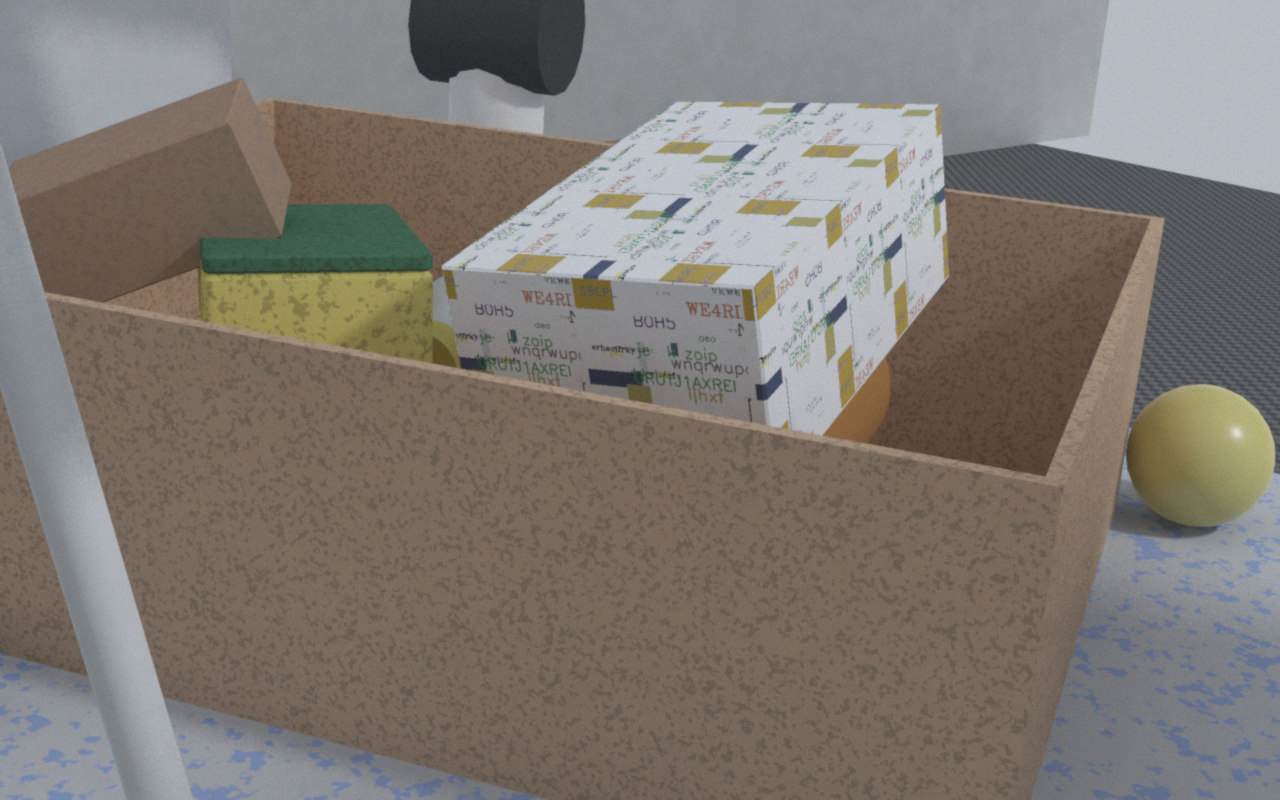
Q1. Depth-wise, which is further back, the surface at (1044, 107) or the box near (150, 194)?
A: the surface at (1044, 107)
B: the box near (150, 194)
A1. A

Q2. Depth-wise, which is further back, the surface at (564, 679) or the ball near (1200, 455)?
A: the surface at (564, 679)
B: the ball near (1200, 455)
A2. B

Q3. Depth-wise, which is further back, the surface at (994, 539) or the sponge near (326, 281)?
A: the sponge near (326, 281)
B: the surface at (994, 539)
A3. A

